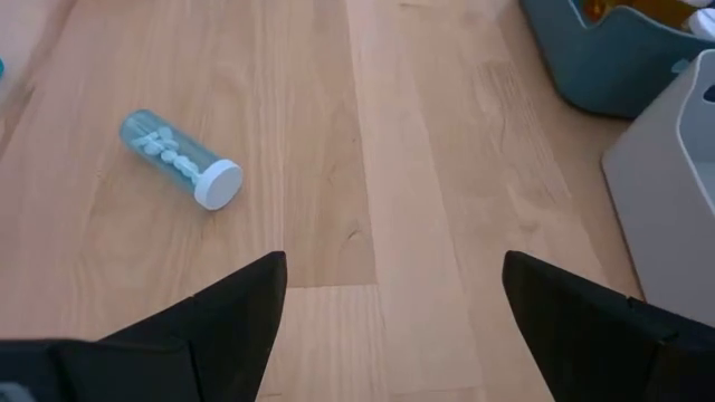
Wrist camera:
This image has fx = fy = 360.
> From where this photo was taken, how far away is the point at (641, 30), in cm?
21.7 centimetres
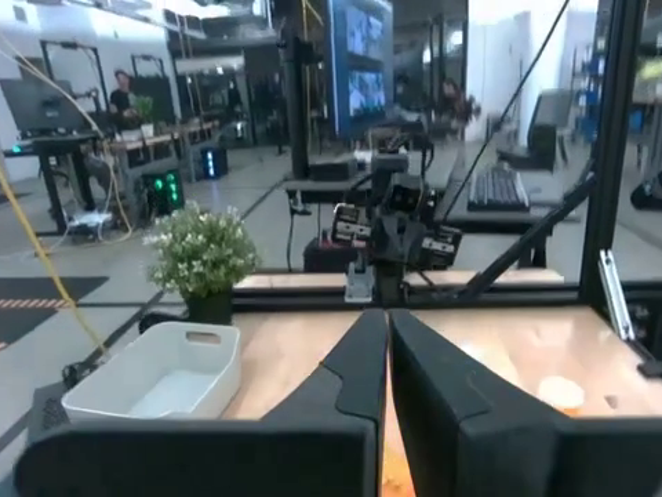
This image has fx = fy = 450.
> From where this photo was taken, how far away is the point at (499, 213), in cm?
111.1 centimetres
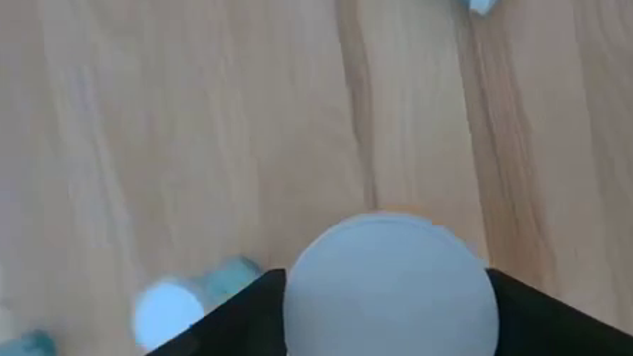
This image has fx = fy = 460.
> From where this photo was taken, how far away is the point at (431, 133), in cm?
19.4 centimetres
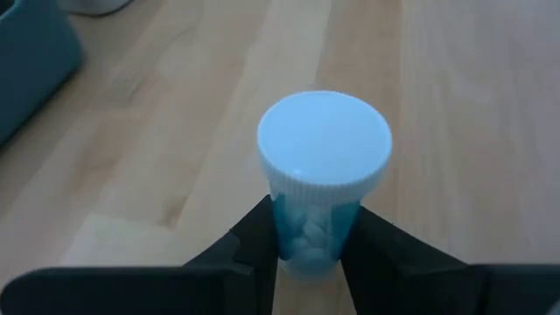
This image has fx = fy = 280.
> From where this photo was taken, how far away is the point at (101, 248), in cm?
12.7 centimetres
